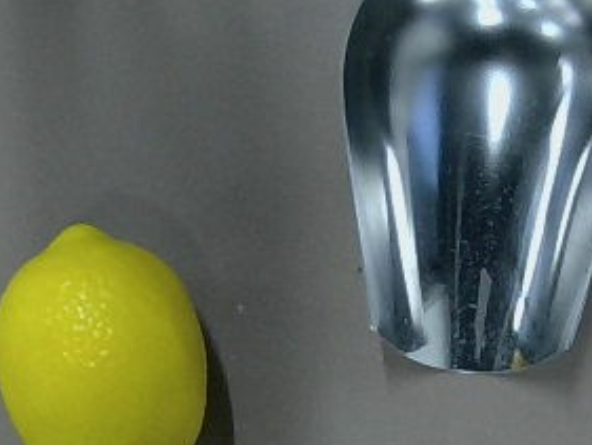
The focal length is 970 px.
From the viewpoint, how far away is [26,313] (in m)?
0.318

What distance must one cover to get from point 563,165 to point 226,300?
0.437ft

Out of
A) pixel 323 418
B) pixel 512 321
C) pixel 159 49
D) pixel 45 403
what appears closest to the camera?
pixel 45 403

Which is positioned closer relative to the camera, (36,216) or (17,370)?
(17,370)

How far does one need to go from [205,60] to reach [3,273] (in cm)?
11.0

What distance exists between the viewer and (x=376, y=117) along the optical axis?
33.1 cm

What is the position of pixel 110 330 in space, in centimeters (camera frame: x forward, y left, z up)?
(31.2, 5.7, -3.4)

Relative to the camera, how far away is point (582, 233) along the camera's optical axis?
32.6 cm

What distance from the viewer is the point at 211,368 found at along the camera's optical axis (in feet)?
1.204

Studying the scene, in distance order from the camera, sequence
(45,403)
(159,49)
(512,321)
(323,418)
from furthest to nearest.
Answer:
(159,49)
(323,418)
(512,321)
(45,403)

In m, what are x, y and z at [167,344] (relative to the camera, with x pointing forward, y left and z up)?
(0.320, 0.041, -0.039)

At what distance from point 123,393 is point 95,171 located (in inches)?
4.11

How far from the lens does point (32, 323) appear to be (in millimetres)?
315

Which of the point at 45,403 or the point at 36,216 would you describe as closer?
the point at 45,403

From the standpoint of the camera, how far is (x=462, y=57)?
32.3 cm

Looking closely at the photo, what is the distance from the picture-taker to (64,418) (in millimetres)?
309

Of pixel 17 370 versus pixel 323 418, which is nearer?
pixel 17 370

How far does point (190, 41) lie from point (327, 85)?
0.054 meters

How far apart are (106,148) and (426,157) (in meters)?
0.125

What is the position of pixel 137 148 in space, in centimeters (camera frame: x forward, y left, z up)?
(38.1, 5.8, 2.7)

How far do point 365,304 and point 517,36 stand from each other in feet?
0.360

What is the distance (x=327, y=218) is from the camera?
365 mm

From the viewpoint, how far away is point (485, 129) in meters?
0.325
